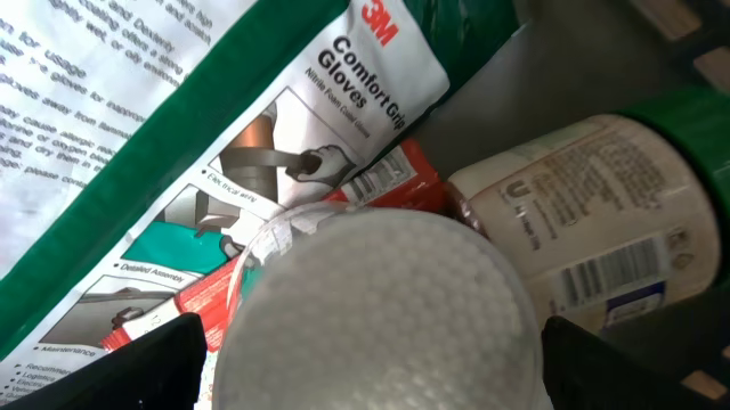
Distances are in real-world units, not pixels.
What distance separates the point at (196, 236) from the point at (631, 242)? Round it.

Around 0.15 m, point to point.

Could you figure out which of the point at (196, 236) and the point at (249, 80) is farther away?

The point at (196, 236) is further.

In terms of distance from the camera, does the point at (359, 57) exceed the point at (526, 246)? (yes/no)

Yes

In the actual world, the point at (526, 246) is how far from the point at (249, 80)? Round it.

My estimate is 0.10 m.

